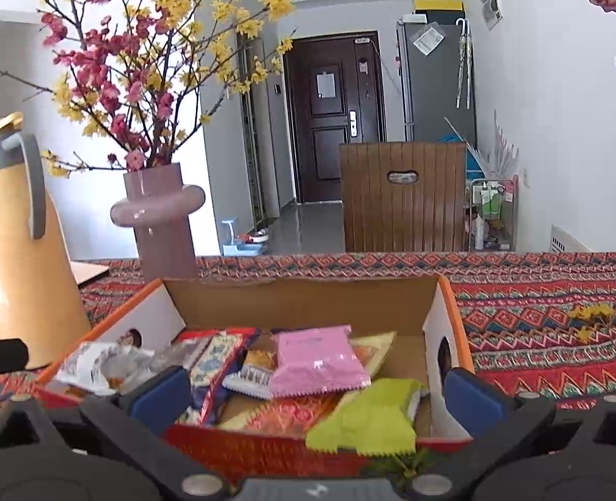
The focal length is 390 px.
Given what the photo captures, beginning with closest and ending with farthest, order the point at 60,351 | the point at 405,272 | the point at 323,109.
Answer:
the point at 60,351 → the point at 405,272 → the point at 323,109

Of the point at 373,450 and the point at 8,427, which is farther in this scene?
the point at 373,450

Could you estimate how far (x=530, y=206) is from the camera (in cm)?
164.1

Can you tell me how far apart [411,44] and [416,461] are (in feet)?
10.189

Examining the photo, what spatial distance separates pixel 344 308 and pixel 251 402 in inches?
5.75

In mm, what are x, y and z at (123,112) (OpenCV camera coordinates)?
(-246, -188, 462)

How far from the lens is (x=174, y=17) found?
369mm

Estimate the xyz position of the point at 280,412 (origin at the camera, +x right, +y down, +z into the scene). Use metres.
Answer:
(-0.021, 0.119, 0.271)

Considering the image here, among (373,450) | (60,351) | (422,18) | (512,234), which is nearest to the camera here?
(373,450)

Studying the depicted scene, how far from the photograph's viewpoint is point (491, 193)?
1.829 m

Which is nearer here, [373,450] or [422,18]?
[373,450]

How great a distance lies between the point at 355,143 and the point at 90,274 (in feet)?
2.824

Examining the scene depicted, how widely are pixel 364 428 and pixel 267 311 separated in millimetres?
259

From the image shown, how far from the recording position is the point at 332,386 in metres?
0.284

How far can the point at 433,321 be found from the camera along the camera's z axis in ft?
1.210

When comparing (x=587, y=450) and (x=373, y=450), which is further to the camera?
(x=373, y=450)

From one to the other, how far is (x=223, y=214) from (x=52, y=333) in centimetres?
274.6

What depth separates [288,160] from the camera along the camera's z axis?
15.449 feet

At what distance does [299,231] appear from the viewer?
377.8cm

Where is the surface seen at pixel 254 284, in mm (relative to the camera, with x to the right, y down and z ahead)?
(-59, 38, 429)

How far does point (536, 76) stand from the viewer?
1.379 m

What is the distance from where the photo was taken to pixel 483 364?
34.2 centimetres

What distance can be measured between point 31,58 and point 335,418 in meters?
4.066
